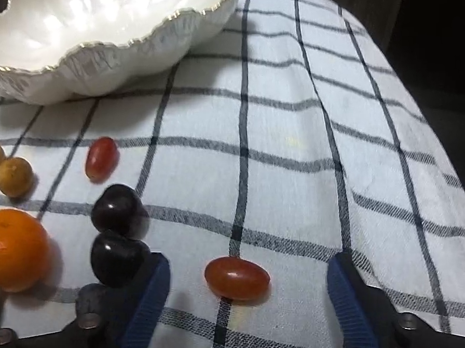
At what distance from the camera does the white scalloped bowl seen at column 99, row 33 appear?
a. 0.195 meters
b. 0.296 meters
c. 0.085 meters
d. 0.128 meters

b

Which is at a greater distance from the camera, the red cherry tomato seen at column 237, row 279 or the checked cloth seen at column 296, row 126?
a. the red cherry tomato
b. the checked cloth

b

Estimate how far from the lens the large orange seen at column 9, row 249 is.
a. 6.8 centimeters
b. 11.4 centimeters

b

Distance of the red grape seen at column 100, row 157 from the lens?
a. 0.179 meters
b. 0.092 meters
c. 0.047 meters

a

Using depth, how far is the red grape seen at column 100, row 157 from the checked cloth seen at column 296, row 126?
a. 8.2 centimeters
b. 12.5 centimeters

b

